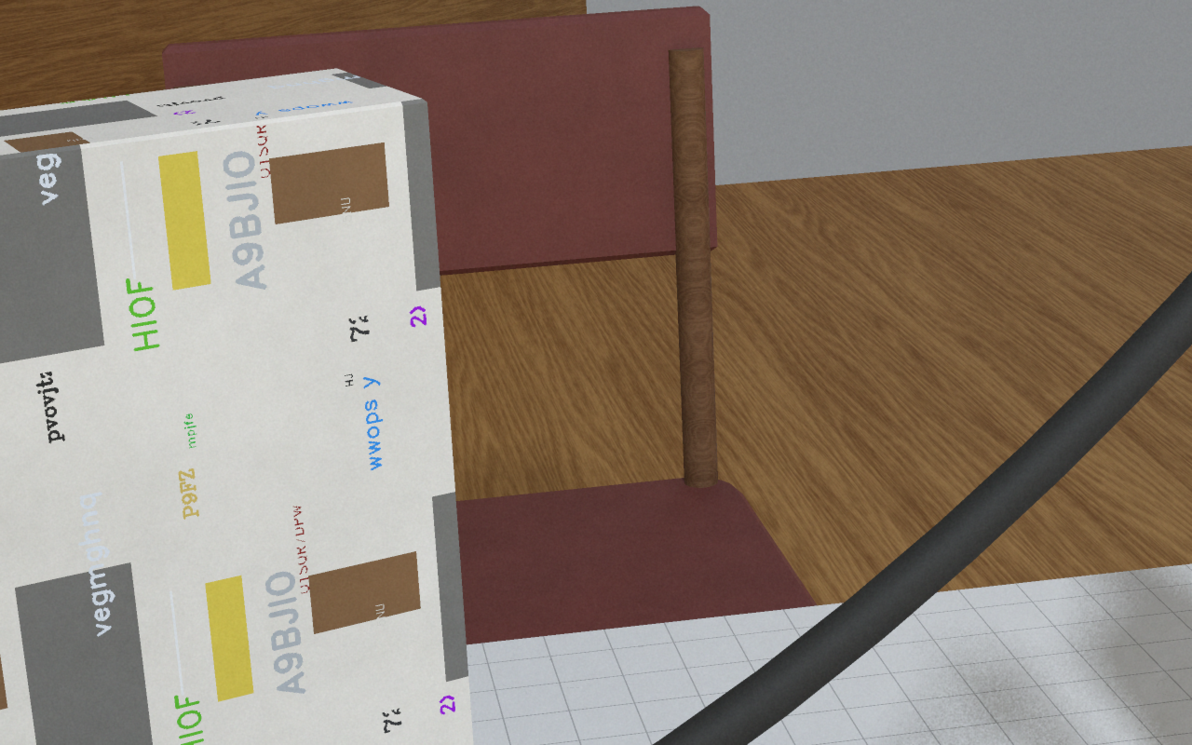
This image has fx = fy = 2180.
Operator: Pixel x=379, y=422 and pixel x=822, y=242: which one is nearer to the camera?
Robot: Pixel x=379, y=422
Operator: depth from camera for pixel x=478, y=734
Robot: 819 mm
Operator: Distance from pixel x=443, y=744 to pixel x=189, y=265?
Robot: 135 mm
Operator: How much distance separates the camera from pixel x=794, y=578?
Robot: 1602 mm
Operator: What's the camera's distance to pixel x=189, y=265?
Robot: 461 mm
